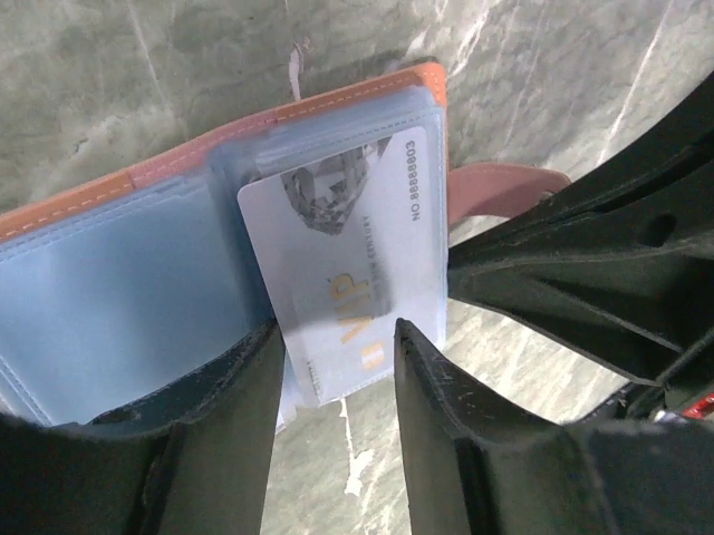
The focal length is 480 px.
Q: Along the viewing direction, how far away is the snap strap @ column 501, row 184?
A) 0.175 meters
B) 0.277 meters
C) 0.437 meters
A: A)
Q: Give the 3D distance separating the point at column 64, row 156 and the snap strap @ column 501, row 184.
A) 0.062 meters
B) 0.299 meters
C) 0.655 meters
D) 0.136 meters
A: D)
Q: Estimate the distance between the camera and the point at column 549, row 359.
A) 0.303 meters
B) 0.162 meters
C) 0.566 meters
D) 1.057 meters
A: A)
Q: I'm wondering how far the point at column 508, row 81 is from the point at column 359, row 66.
A) 0.065 meters
B) 0.036 meters
C) 0.117 meters
D) 0.209 meters
A: A)
Q: Please determine how far apart the point at column 549, row 359 and the point at column 436, row 125 are.
A) 0.883 meters
B) 0.220 meters
C) 0.440 meters
D) 0.109 meters
A: B)
Q: is the point at column 64, row 156 more distant from the lens than the point at column 436, row 125
A) Yes
B) No
A: B)
Q: Please report the distance between the lens and the point at column 544, row 56.
A) 0.178 meters
B) 0.098 meters
A: A)
Q: Estimate the camera's range to the point at column 359, row 66.
A) 0.246 meters
B) 0.078 meters
C) 0.138 meters
D) 0.437 meters
A: C)
